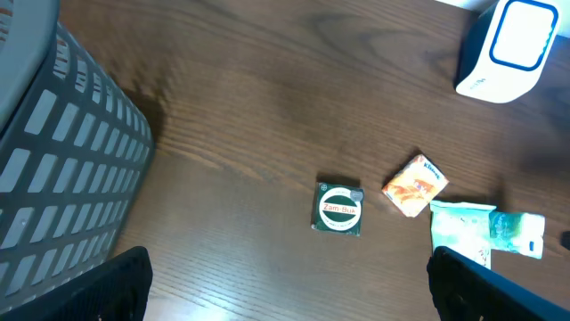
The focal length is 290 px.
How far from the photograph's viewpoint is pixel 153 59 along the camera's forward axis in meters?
0.42

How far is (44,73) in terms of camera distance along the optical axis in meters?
0.16

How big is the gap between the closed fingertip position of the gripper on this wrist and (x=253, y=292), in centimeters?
32.6

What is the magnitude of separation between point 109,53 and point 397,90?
43.2 centimetres

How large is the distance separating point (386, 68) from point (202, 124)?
0.29m

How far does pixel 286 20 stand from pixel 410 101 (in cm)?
22.6

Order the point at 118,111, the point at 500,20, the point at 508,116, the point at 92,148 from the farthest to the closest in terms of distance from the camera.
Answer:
1. the point at 508,116
2. the point at 500,20
3. the point at 118,111
4. the point at 92,148

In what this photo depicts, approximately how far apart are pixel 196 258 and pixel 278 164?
0.553 ft

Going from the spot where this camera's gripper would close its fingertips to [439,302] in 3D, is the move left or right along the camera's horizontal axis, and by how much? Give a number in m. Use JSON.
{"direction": "right", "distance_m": 0.047}

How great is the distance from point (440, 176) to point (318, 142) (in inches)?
6.78

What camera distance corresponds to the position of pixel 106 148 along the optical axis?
0.855 feet

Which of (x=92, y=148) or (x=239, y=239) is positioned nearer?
(x=92, y=148)

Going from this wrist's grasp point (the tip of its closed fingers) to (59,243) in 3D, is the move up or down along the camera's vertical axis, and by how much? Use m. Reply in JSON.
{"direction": "down", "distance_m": 0.036}

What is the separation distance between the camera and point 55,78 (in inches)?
6.75

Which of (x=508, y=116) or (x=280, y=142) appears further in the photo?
(x=508, y=116)

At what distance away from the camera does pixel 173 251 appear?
0.39 meters

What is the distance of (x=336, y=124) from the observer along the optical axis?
1.398ft

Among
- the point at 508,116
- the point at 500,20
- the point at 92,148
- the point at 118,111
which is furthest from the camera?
the point at 508,116

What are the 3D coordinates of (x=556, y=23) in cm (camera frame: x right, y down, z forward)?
(35.1, -17.9, 37.4)

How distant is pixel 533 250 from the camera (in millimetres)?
344

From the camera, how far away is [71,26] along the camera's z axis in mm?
424

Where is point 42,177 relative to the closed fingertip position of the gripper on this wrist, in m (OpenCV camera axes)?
(-0.162, -0.022, 0.095)

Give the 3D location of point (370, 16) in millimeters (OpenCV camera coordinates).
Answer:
(132, -228, 455)

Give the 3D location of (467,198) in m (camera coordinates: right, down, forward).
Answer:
(0.265, 0.055, 0.422)

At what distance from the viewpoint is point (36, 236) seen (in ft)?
0.68

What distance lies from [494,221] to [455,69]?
23.4 cm

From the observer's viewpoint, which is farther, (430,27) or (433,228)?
(430,27)
